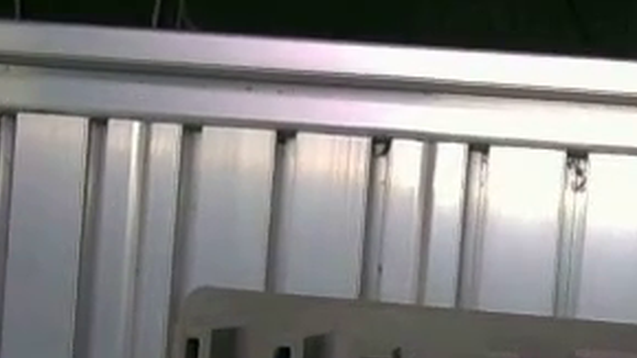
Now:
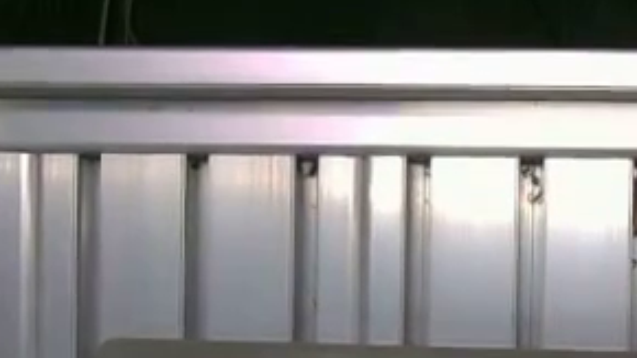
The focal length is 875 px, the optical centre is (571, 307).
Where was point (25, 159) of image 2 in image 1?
[136, 126]
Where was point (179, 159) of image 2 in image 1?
[269, 134]
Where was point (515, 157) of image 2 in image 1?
[563, 150]
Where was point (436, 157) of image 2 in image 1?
[493, 146]
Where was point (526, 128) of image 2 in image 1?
[574, 126]
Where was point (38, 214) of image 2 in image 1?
[144, 174]
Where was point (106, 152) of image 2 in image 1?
[207, 124]
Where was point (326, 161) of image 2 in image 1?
[398, 144]
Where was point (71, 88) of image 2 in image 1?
[180, 66]
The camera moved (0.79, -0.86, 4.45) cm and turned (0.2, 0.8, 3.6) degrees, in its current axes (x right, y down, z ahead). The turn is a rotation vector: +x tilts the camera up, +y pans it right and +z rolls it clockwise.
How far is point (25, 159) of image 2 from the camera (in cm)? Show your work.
In image 1: (136, 126)
Lens distortion: too large to triangulate
Depth by eye ≈ 31.0 cm
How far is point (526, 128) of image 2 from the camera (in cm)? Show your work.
In image 1: (574, 126)
Lens distortion: small
With the camera's turn undone = (574, 126) rotated by (-0.2, -0.8, -3.6) degrees = (551, 130)
Disparity in x = 551 − 526 = 25 px
Pixels from centre = 551 − 571 = -20 px
Depth = (focal length × move right − pixels from centre × move ahead) ÷ disparity = (875 × 0.79 − (-20) × 4.45) ÷ 25 = (691.25 − (-89)) ÷ 25 = 780.25 ÷ 25 = 31.2 cm
